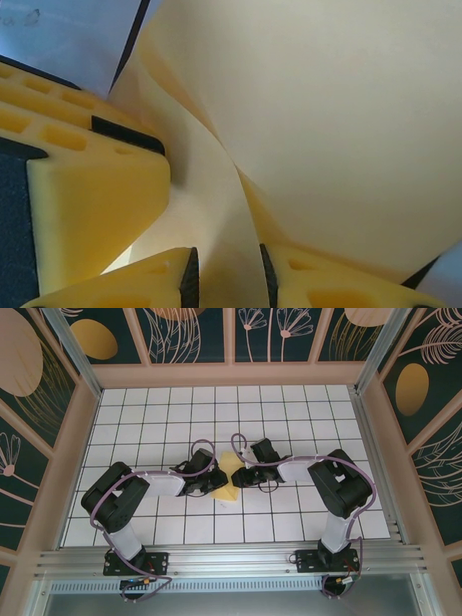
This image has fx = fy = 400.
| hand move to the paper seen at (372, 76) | 3 centimetres right, 4 centimetres up and 1 centimetre forward. |
